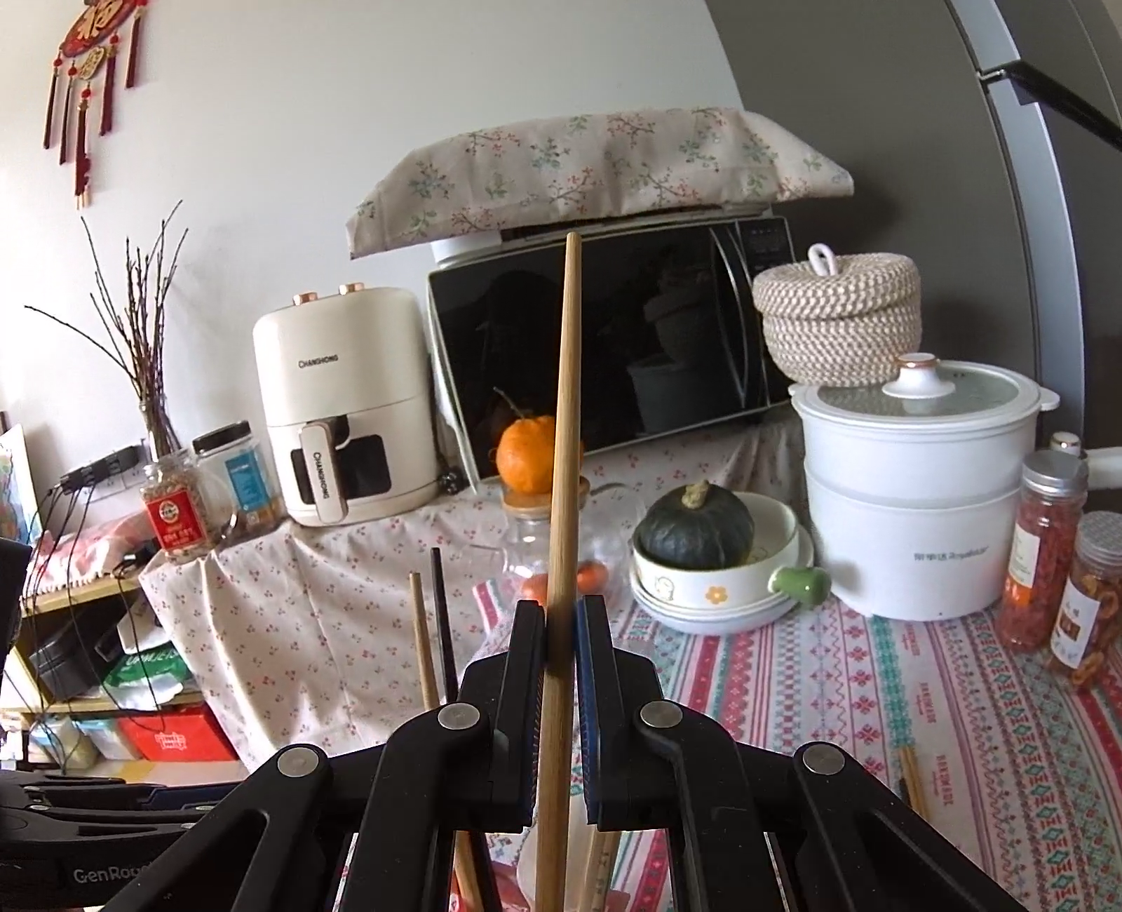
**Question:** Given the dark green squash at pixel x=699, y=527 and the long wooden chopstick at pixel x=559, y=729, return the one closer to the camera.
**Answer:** The long wooden chopstick

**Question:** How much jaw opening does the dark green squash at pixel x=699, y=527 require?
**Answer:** 10.3 centimeters

